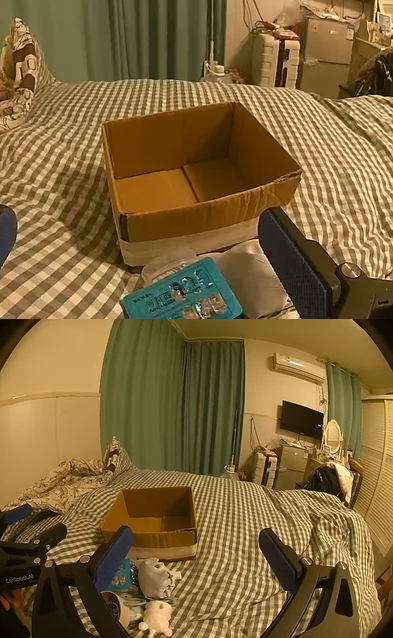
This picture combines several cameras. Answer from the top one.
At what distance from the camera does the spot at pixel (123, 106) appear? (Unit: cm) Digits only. 65.3
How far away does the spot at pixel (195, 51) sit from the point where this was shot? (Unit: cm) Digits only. 227.8
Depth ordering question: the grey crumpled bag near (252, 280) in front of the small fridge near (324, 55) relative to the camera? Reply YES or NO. YES
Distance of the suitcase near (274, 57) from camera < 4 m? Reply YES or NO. YES
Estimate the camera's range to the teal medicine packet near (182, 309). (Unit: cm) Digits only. 24.6
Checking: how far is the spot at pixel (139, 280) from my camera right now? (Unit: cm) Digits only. 32.1
